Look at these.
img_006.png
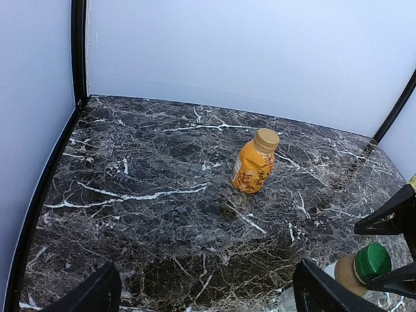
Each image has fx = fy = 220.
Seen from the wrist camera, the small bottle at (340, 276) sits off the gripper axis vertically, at 9.0cm down.
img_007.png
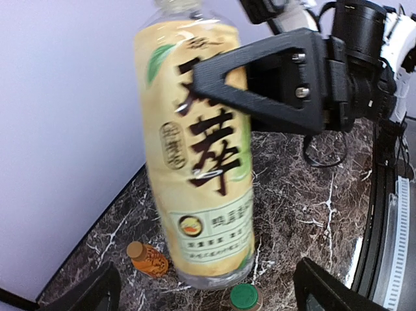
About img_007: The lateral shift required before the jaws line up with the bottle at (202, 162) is 0.3cm to the left.
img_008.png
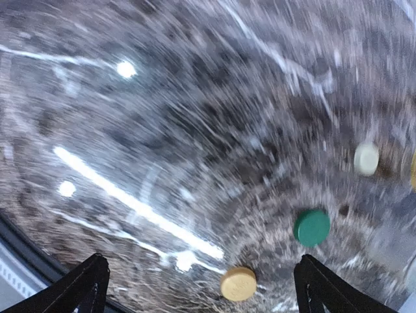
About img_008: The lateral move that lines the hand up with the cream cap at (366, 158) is 17.7cm to the right.
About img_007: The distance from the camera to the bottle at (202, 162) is 11.3cm.
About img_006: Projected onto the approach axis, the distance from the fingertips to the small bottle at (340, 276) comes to 4.5cm.
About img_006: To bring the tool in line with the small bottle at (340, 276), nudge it right.
